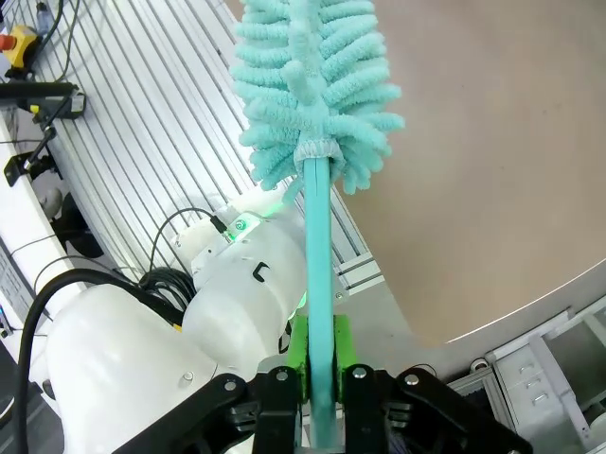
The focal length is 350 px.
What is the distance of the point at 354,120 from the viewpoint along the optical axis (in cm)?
12.3

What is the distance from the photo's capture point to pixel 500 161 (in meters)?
0.320

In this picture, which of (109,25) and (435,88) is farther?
(109,25)

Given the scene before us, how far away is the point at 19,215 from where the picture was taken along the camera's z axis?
55.2 centimetres

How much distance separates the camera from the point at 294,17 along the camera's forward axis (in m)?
0.117

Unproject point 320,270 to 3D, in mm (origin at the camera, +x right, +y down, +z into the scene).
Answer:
(10, 12, 120)

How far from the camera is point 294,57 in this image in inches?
4.68

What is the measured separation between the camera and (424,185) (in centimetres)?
35.6

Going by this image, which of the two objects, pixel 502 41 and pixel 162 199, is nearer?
pixel 502 41

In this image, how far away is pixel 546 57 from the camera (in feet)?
0.855

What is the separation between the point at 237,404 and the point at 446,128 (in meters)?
0.336

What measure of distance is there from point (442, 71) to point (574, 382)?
165.6cm

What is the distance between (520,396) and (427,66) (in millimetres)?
1330

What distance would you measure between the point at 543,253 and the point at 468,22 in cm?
27.6

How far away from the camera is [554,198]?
0.312 metres

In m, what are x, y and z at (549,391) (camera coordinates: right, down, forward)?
(0.999, 0.601, 0.976)

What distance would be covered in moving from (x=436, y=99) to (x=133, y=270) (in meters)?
0.586

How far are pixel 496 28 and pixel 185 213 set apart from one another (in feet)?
1.720

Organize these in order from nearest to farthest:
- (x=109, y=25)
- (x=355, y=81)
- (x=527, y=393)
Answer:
(x=355, y=81) < (x=109, y=25) < (x=527, y=393)

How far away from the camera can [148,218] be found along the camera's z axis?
0.584 meters

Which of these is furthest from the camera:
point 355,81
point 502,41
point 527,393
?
point 527,393

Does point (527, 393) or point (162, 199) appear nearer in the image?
point (162, 199)

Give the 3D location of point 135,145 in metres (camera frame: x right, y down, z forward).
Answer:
(-0.273, -0.159, 0.547)
